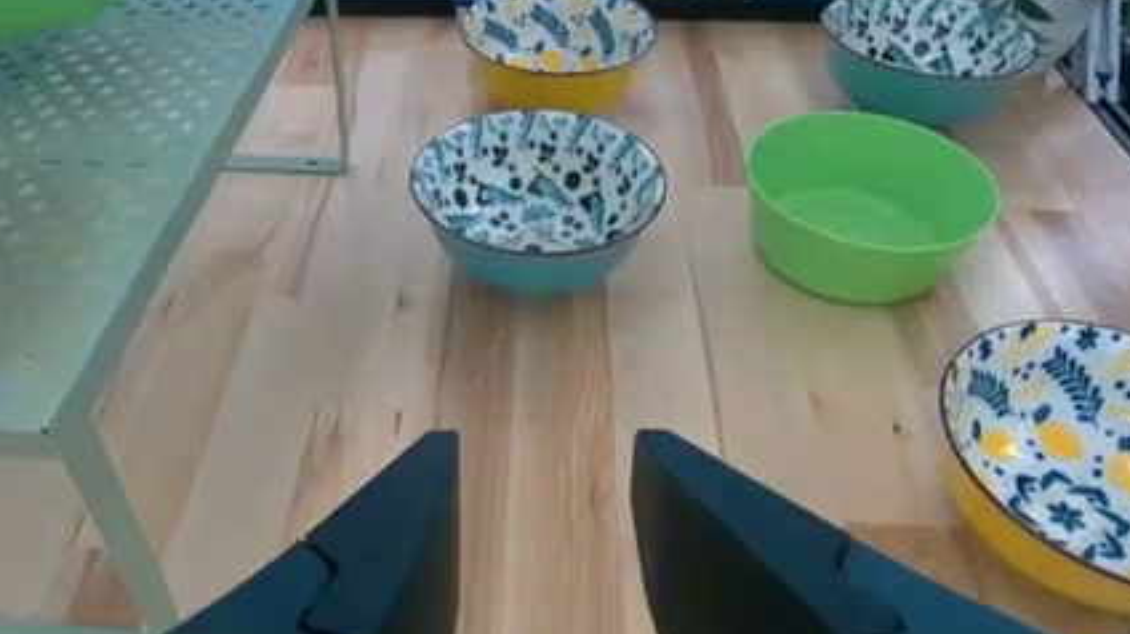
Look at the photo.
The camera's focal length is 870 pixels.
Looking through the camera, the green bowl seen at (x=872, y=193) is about 471 mm away.
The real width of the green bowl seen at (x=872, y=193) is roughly 113 mm.
